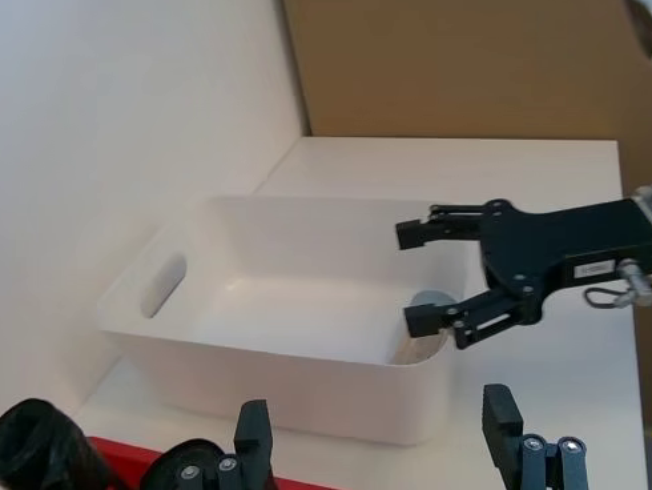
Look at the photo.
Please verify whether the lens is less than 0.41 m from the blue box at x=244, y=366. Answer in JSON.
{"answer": null}
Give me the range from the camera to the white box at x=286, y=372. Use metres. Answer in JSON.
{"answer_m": 0.384}
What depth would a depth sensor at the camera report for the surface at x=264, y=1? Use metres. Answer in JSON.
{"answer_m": 0.777}
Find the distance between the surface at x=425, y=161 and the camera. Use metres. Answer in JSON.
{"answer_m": 0.780}
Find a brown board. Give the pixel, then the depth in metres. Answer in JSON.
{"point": [459, 32], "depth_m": 0.724}
